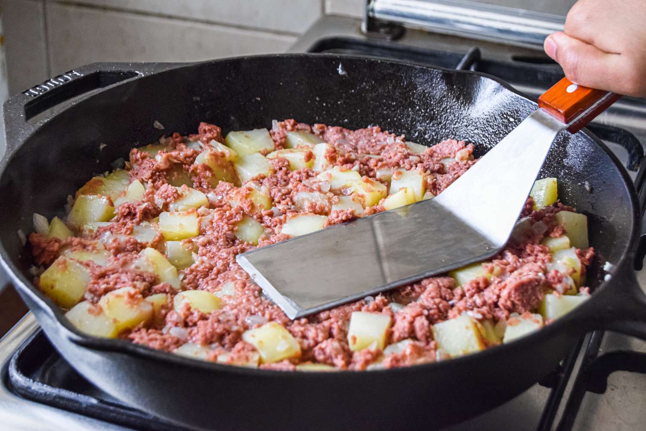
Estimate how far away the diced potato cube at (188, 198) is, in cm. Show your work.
Opposite edges: (168, 207), (208, 200)
True size ≈ 2.6 cm
Apparent size = √((208 − 168)² + (207 − 200)²) = 41 px
Focal length ≈ 1300 px
Depth = focal length × true size ÷ apparent size = 1300 × 2.6 ÷ 41 = 82.4 cm
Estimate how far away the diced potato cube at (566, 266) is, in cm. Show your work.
Opposite edges: (554, 254), (582, 272)
True size ≈ 2.0 cm
Apparent size = √((582 − 554)² + (272 − 254)²) = 33 px
Depth = focal length × true size ÷ apparent size = 1300 × 2.0 ÷ 33 = 78.8 cm
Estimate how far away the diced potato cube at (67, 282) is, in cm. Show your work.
Opposite edges: (46, 270), (82, 298)
True size ≈ 2.7 cm
Apparent size = √((82 − 46)² + (298 − 270)²) = 46 px
Depth = focal length × true size ÷ apparent size = 1300 × 2.7 ÷ 46 = 76.3 cm
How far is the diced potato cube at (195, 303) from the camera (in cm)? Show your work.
Opposite edges: (173, 300), (221, 303)
True size ≈ 2.8 cm
Apparent size = √((221 − 173)² + (303 − 300)²) = 48 px
Depth = focal length × true size ÷ apparent size = 1300 × 2.8 ÷ 48 = 75.8 cm
